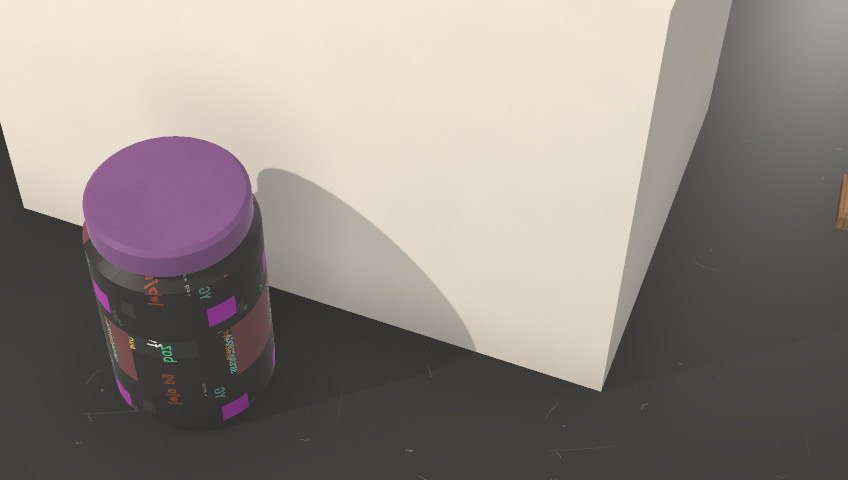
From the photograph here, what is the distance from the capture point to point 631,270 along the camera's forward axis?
62.8 cm

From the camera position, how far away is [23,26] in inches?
24.62

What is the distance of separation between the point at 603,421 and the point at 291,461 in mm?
139

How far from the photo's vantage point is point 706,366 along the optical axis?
0.667 metres

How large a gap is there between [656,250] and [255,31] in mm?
244

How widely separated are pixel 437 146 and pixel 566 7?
0.097m

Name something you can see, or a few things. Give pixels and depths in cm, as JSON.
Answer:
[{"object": "jar", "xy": [180, 279], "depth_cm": 56.6}]

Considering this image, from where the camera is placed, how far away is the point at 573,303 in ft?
2.035

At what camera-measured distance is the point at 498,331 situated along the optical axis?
65.4cm

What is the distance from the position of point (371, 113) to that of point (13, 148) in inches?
8.12

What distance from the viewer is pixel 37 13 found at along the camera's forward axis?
0.616 m

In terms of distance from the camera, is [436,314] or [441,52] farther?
[436,314]

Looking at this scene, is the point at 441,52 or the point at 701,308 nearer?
the point at 441,52

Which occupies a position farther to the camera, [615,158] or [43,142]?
[43,142]

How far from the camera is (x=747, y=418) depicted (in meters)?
0.649

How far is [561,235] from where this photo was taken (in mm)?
593

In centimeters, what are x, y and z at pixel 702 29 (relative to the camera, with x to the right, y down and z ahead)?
(11.9, -9.0, 62.0)

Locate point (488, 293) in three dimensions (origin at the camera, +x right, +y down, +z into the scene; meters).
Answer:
(0.028, 0.023, 0.637)
